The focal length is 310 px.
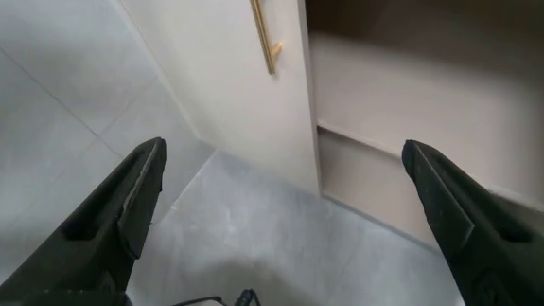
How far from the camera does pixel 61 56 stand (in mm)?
555

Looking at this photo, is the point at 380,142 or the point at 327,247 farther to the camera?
the point at 327,247

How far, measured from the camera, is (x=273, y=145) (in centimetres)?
70.1

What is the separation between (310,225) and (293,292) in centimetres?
18.2

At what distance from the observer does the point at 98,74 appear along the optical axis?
24.66 inches

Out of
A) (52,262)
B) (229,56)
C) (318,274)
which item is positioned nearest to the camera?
(52,262)

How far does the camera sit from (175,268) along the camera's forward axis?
0.929 m

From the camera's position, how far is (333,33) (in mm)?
686

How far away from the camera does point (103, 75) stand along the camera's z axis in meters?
0.635

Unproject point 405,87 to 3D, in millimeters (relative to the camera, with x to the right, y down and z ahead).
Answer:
(251, -123, 589)

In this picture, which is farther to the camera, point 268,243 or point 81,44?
point 268,243

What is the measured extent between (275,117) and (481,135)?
34.4 centimetres

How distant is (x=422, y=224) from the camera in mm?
706

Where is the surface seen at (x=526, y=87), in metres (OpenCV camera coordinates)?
(0.436, -0.112, 0.539)

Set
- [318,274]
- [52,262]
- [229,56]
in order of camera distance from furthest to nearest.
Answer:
1. [318,274]
2. [229,56]
3. [52,262]

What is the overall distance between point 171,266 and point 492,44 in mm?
979

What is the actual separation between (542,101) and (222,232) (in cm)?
79.6

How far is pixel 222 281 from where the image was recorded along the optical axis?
0.870 m

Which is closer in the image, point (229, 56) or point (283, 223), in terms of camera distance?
point (229, 56)

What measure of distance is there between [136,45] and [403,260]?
2.659 ft

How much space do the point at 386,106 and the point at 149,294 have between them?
0.846 metres

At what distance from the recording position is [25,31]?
1.624 ft

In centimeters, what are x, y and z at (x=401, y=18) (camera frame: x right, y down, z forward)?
(28.9, -30.1, 69.8)
